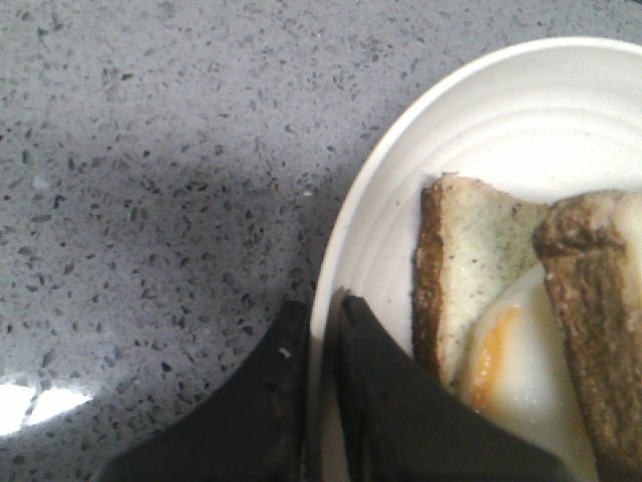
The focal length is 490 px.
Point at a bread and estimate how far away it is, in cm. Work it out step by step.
Location: (587, 243)
Opposite edges: (587, 194), (587, 431)
Apparent span = 431 − 194 = 237 px
True span ≈ 5.0 cm
Distance from the camera = focal length × true span ÷ apparent span = 490 × 5.0 ÷ 237 = 10.3 cm
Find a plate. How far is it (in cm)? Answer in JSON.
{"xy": [538, 119], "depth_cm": 15.8}
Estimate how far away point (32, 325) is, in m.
0.115
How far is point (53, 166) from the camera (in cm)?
12.3
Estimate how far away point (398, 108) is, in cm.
15.4
